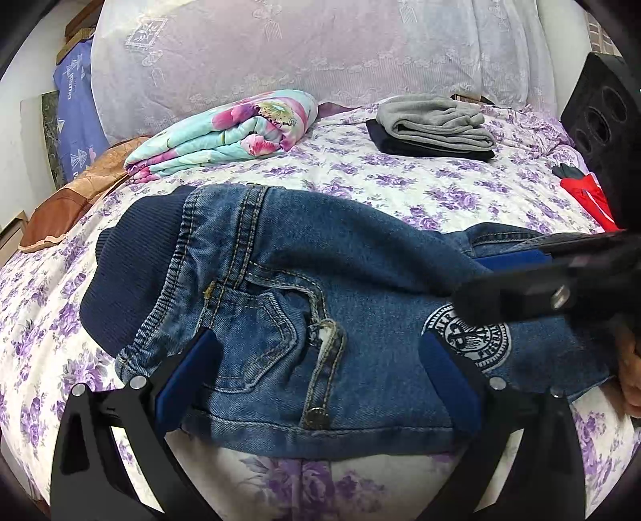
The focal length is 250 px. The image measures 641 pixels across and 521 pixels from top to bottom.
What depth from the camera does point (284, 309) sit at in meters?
0.11

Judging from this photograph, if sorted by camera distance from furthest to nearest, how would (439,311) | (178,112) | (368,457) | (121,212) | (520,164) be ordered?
1. (178,112)
2. (520,164)
3. (121,212)
4. (439,311)
5. (368,457)

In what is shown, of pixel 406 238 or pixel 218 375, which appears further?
pixel 406 238

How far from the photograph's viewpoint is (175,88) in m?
0.60

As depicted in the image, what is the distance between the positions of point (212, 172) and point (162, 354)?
0.37m

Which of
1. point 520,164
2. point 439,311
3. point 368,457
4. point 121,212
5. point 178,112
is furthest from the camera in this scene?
point 178,112

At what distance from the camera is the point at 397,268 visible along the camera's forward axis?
0.12 metres

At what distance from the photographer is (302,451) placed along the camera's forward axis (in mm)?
75

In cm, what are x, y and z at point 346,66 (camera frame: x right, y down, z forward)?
(9.1, -63.4, 60.1)

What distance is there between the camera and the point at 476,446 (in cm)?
4.0

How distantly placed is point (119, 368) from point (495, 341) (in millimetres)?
191

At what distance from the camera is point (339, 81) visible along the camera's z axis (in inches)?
25.34

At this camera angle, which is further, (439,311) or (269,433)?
(439,311)

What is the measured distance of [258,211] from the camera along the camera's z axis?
119 millimetres

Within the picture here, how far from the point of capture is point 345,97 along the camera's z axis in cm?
68.0

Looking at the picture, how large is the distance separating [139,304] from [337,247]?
0.11 meters

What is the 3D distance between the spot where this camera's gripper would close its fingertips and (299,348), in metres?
0.03

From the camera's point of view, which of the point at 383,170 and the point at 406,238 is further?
the point at 383,170

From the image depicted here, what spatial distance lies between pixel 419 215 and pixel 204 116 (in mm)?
473

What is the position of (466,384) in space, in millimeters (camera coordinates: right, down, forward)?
(49, 39, 63)

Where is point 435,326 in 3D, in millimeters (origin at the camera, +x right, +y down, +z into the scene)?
(59, 31, 111)

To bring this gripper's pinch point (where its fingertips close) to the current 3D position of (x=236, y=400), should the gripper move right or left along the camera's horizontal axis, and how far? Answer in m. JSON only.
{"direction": "left", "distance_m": 0.033}

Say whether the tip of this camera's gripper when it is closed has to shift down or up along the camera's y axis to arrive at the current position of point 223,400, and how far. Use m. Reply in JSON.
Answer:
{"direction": "down", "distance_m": 0.021}

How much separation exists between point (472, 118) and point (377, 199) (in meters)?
0.36

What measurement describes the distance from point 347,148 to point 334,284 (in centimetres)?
39.7

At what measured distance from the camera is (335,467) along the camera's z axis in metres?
0.07

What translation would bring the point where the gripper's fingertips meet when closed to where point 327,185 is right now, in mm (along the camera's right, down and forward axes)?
(11, -133, 169)
